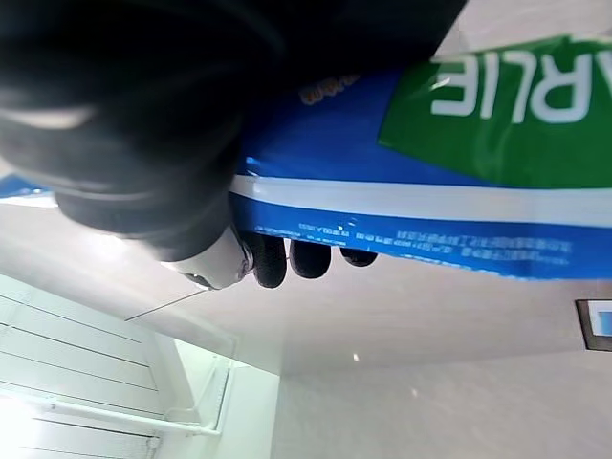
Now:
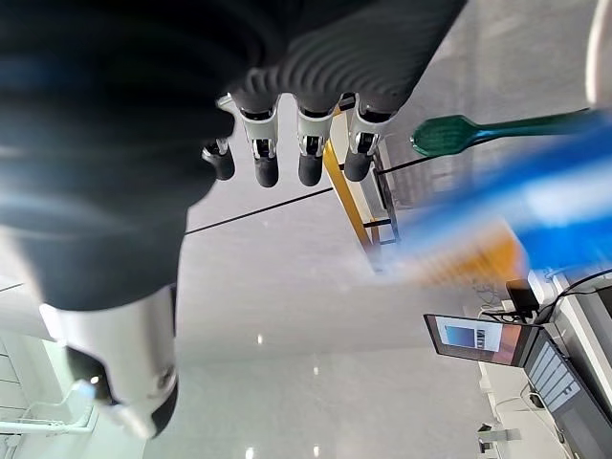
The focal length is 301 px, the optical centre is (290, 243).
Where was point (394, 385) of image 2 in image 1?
[529, 390]
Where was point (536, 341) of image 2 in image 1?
out of view
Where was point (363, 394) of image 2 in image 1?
[494, 400]
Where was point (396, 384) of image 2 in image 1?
[531, 389]
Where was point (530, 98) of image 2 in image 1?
out of view
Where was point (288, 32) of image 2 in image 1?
on the gripper
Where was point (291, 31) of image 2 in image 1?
on the gripper
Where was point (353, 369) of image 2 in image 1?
[478, 375]
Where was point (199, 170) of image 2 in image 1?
on the gripper
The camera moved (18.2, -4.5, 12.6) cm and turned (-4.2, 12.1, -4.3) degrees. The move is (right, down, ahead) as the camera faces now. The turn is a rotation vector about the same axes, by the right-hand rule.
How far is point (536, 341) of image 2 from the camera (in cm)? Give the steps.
Same point in image 1: out of view, so can't triangulate
Depth ≈ 70.6 cm
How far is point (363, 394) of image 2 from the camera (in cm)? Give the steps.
Same point in image 1: (494, 400)
Lens distortion: small
Corrected for the turn = (494, 400) rotated by (4.2, -12.1, 4.3) degrees = (397, 369)
Parallax in x = 397 - 363 = 34 px
Pixels from centre = 397 - 290 = 107 px
Depth = (focal length * move right - pixels from centre * move ahead) / parallax = (301 * 18.2 - 107 * 12.6) / 34 = (5478.2 - 1348.2) / 34 = 4130 / 34 = 121.5 cm
